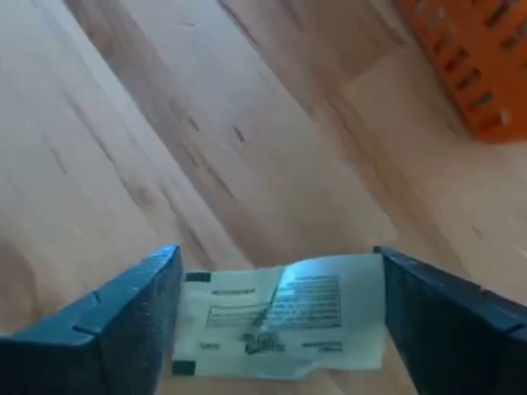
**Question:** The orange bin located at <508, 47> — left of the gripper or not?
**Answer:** No

